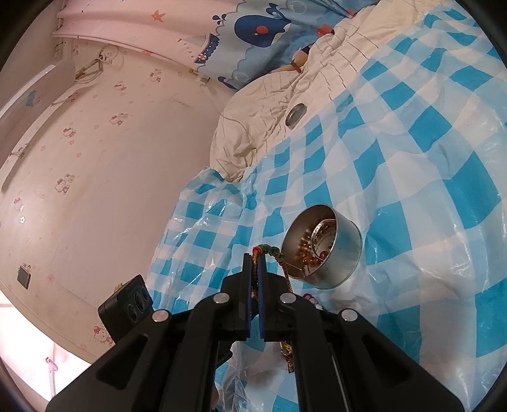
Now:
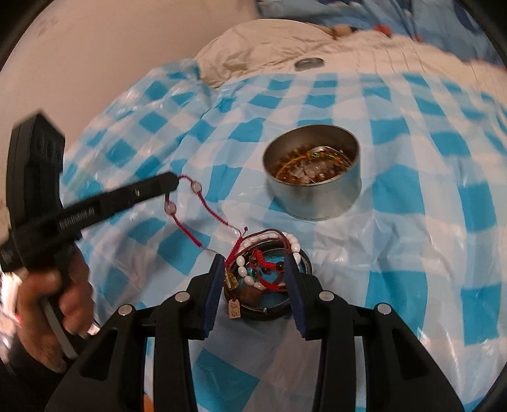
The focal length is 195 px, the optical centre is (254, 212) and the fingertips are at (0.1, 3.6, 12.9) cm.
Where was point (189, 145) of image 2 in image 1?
[239, 251]
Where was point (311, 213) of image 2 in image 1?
[329, 283]
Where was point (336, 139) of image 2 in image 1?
[325, 212]
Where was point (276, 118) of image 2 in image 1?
[289, 201]
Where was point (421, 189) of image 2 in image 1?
[406, 221]
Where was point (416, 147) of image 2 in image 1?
[393, 173]
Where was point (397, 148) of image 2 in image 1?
[378, 185]
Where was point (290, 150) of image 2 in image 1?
[298, 241]
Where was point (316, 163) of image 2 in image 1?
[320, 239]
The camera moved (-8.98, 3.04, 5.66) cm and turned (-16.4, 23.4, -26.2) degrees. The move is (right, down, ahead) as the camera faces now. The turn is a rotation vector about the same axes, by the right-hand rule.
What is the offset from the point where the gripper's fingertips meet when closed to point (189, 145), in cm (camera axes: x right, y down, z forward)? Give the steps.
Match in image 1: (239, 251)
Lens distortion: too large to triangulate
Depth ≈ 31.2 cm
Right of the camera ≈ -11.3 cm
Down from the camera ≈ -11.7 cm
Offset = (right, down, depth) - fingertips = (-11.3, -11.7, 31.2) - (0.1, 3.6, 12.9) = (-11.4, -15.3, 18.3) cm
Between the fingers? no
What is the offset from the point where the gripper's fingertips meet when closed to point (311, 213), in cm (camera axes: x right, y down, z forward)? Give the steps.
Match in image 1: (329, 283)
Lens distortion: noticeable, but triangulation still works here
With the camera's turn undone = (329, 283) rotated by (16.4, -23.4, 26.2) degrees = (223, 229)
Shift in x = 223 - 311 = -88 px
Pixels from centre = 223 - 254 = -31 px
Depth = (focal length × move right - pixels from centre × move ahead) / shift = (195 × (-8.98) - (-31) × 5.66) / (-88) = (-1751.1 - (-175.46)) / (-88) = -1575.64 / (-88) = 17.9 cm
Right of the camera = (x - centre x) × depth / focal length = (311 - 254) × 17.9 / 195 = 5.2 cm
Down from the camera = (y - centre y) × depth / focal length = (213 - 212) × 17.9 / 195 = 0.1 cm
Offset = (right, down, depth) - fingertips = (5.2, 0.1, 17.9) - (0.1, 3.6, 12.9) = (5.1, -3.5, 5.0) cm
Between the fingers? no
